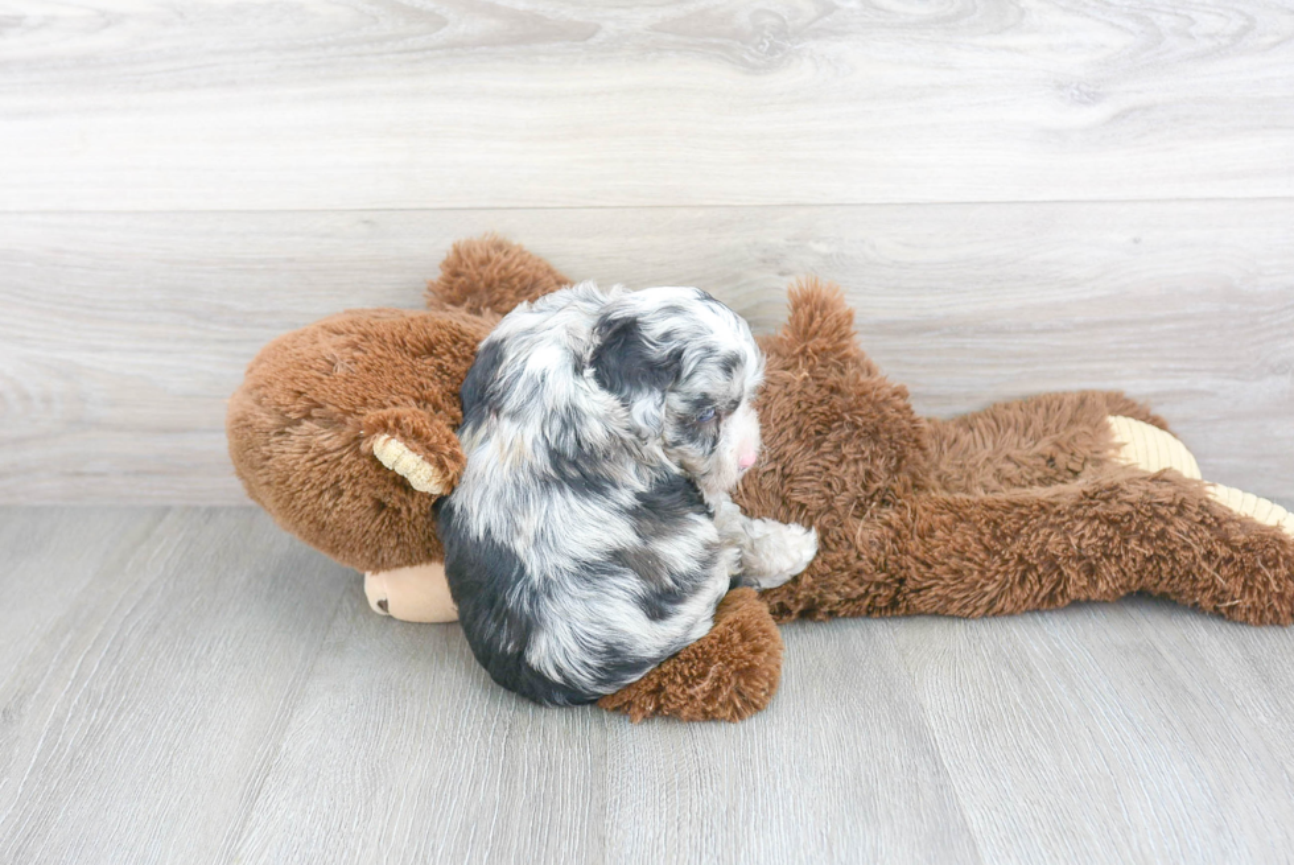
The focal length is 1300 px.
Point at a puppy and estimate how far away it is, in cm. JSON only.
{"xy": [608, 489], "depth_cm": 64.7}
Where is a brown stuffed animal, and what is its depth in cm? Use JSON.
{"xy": [376, 423], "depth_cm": 65.6}
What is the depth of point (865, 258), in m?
0.81
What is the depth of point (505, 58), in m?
0.77
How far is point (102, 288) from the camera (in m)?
0.84
